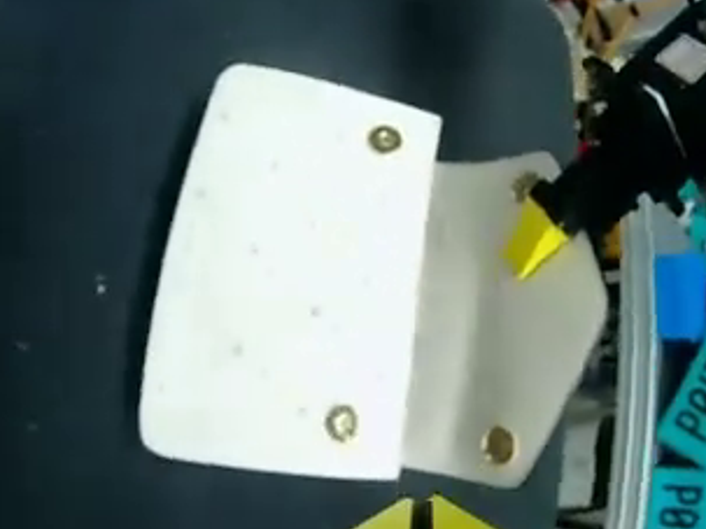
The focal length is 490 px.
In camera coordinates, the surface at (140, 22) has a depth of twenty-seven centimetres.
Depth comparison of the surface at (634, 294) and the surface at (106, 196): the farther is the surface at (634, 294).
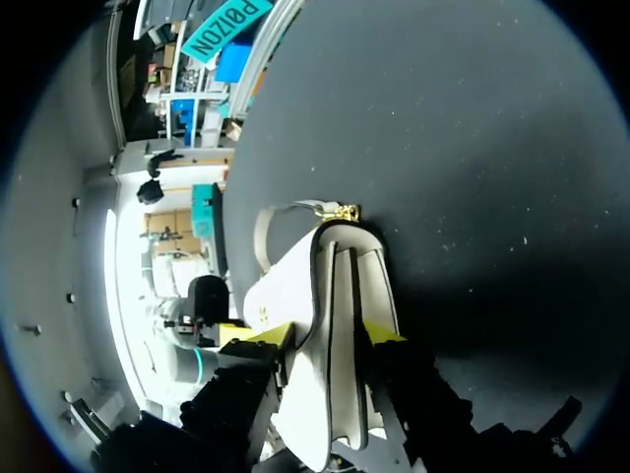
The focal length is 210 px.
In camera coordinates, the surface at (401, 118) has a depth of ten centimetres.
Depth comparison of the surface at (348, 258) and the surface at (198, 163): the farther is the surface at (198, 163).
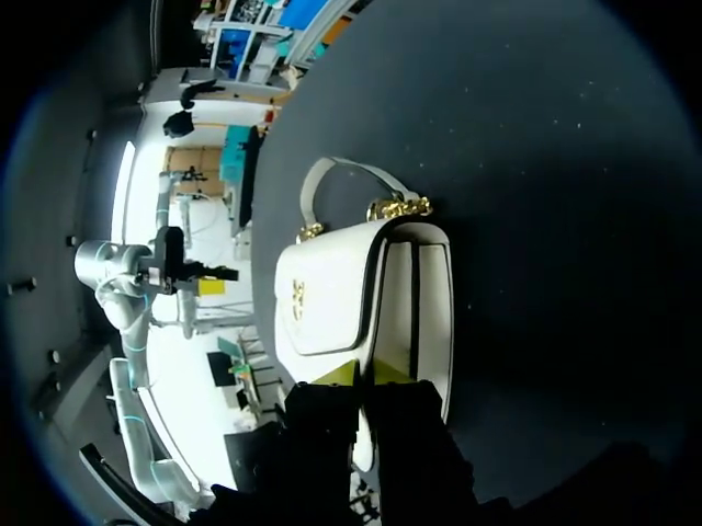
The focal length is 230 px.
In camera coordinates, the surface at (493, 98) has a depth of nine centimetres.
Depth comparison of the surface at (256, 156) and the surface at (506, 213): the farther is the surface at (256, 156).
